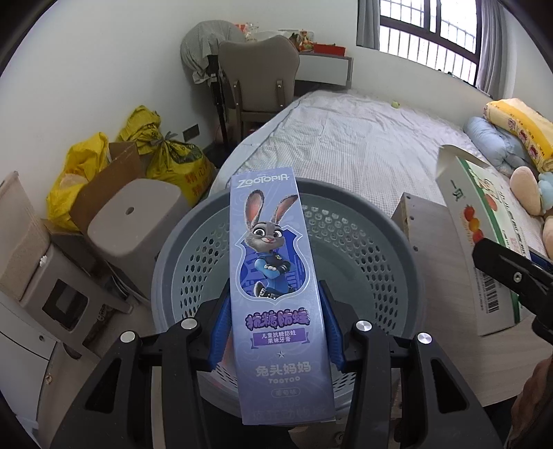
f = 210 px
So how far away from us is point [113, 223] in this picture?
roughly 470 millimetres
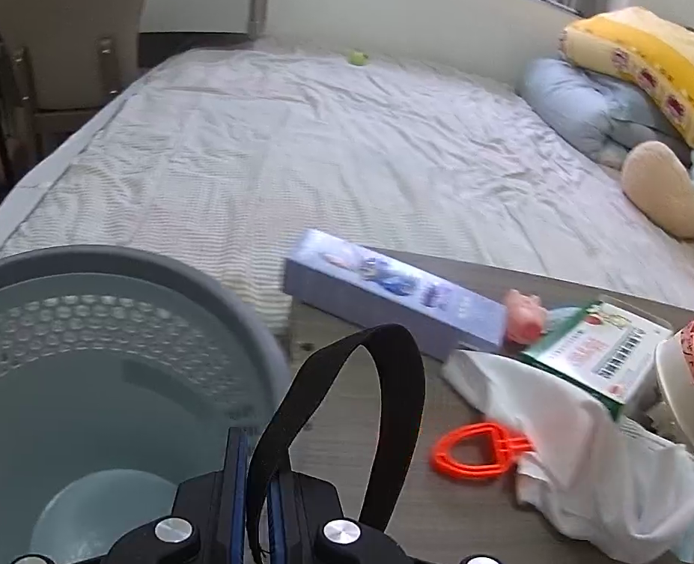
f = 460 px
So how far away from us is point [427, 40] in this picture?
roughly 1611 millimetres
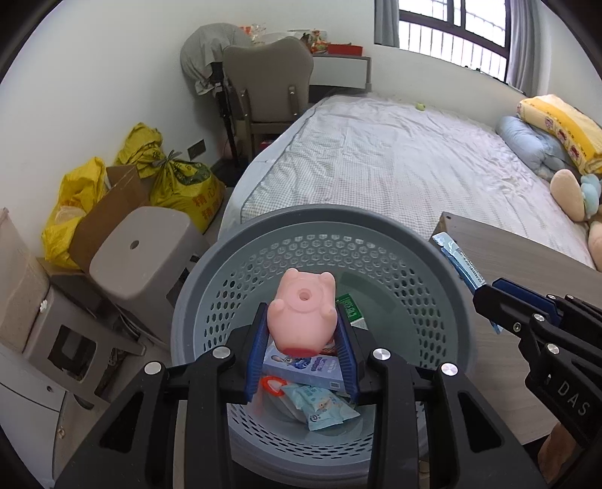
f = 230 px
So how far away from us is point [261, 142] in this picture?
roughly 1257 millimetres
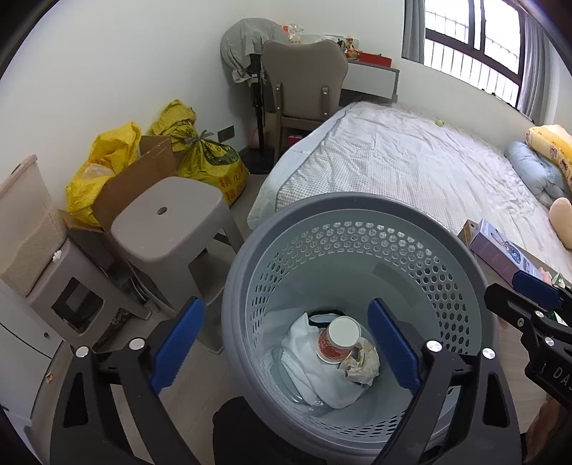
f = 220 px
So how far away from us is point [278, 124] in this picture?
roughly 1206 millimetres
